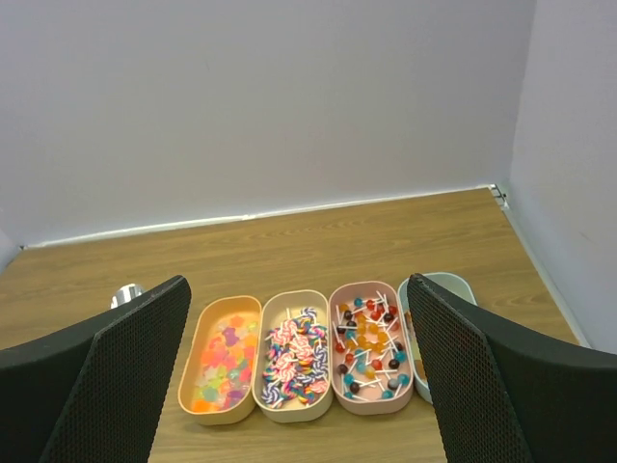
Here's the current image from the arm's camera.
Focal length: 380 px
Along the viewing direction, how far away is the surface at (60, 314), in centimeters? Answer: 72.1
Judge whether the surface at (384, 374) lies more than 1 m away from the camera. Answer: No.
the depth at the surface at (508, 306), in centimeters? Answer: 55.0
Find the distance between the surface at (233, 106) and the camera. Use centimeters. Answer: 71.0
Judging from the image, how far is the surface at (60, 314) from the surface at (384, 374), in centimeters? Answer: 62.2
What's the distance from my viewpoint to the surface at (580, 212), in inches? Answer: 20.9
